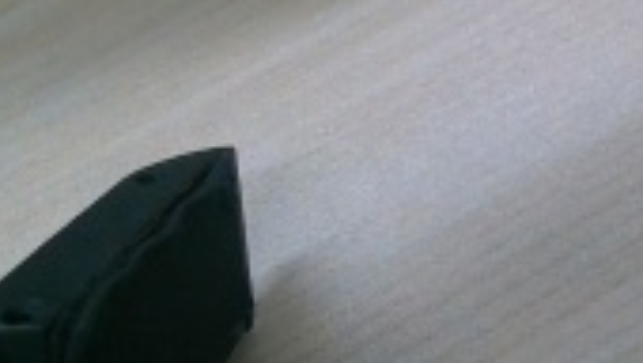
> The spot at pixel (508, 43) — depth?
Depth: 4.6 inches.
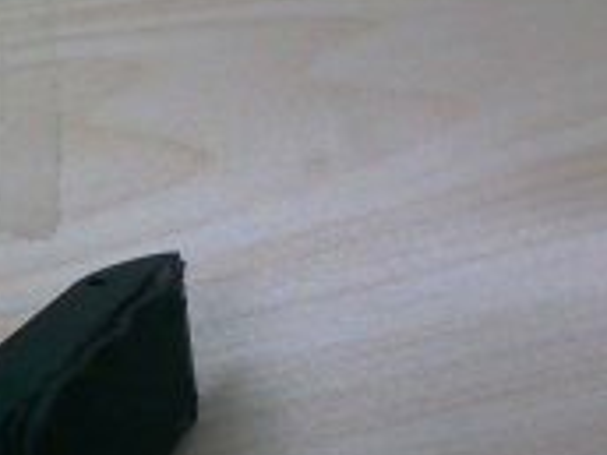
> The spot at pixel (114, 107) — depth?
Depth: 5.3 inches.
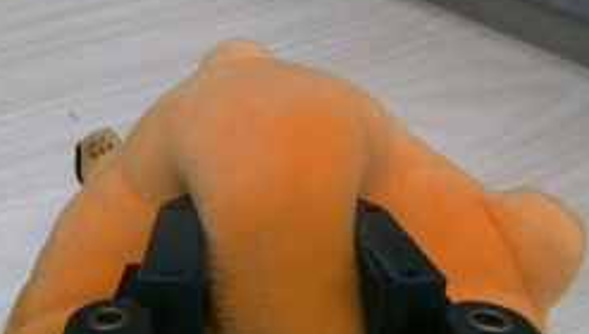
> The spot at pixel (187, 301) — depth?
Depth: 2.9 inches.
